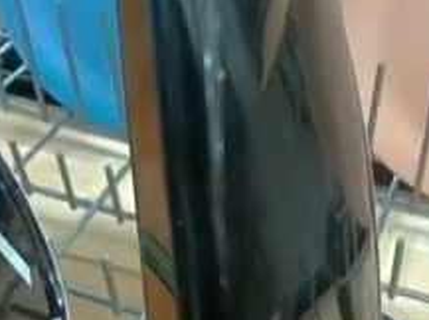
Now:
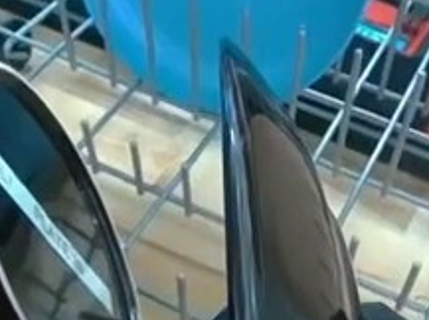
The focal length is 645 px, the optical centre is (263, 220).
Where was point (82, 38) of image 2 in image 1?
[14, 89]
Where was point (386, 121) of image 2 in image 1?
hidden
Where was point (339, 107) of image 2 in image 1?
hidden
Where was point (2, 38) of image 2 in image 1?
out of view
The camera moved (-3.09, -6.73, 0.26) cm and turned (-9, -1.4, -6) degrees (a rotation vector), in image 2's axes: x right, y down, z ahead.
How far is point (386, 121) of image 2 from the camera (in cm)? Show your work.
Match in image 1: hidden, so can't triangulate
Estimated depth ≈ 42.6 cm
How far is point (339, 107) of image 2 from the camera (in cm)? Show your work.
Match in image 1: hidden, so can't triangulate
Estimated depth ≈ 43.8 cm
